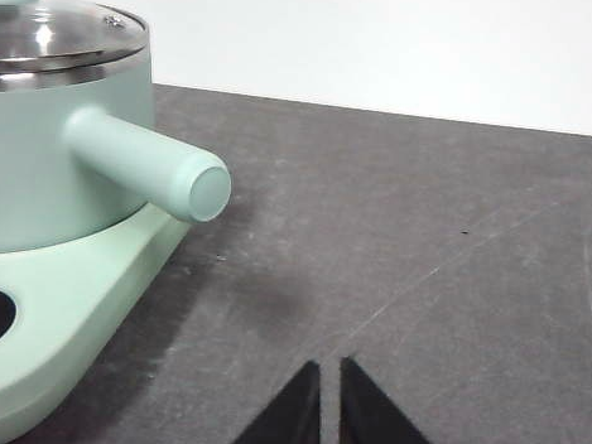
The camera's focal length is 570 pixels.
Input: If you measured straight from point [563, 67] to the small steamer @ [28, 170] with a ruler, what would you get?
Output: distance from point [563, 67] to the small steamer @ [28, 170] is roughly 0.591 m
Input: From where this photo was taken, how far away is point [41, 439]?
Output: Point [41, 439] has a depth from the camera of 0.259 m.
Input: Range to the small steamer @ [28, 170]?
Output: Measured from the camera, the small steamer @ [28, 170] is 0.275 m away.
Input: Tell me: point [437, 290] or point [553, 15], which is nearer the camera?
Output: Point [437, 290] and point [553, 15] differ in depth, and the closer of them is point [437, 290].
Input: nearer the camera? point [533, 433] or point [428, 115]
Output: Between point [533, 433] and point [428, 115], the one closer to the camera is point [533, 433].
Input: Is point [86, 202] more remote from the camera than point [563, 67]? (yes/no)
Output: no
Input: how far away is point [553, 15] from point [533, 433]
Output: As the crow flies, point [533, 433] to point [553, 15] is 0.514 m.
